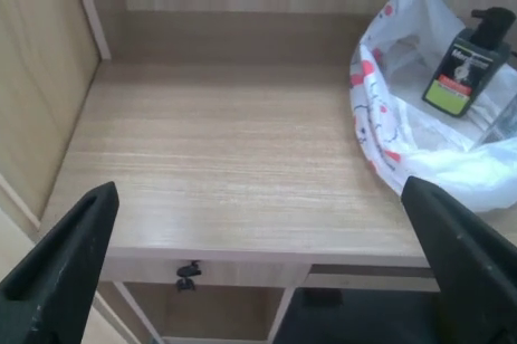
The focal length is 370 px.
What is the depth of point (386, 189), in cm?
44.3
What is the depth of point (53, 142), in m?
0.445
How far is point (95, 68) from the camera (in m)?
0.557
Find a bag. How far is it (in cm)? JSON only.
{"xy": [486, 169], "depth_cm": 37.1}
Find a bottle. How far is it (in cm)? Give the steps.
Pixel: (478, 50)
Opposite edges: (451, 44), (494, 73)
Apparent span = sqrt((494 - 451)^2 + (73 - 44)^2) = 52 px
Actual span ≈ 6.1 cm
Depth = focal length * actual span / apparent span = 370 * 6.1 / 52 = 43.4 cm
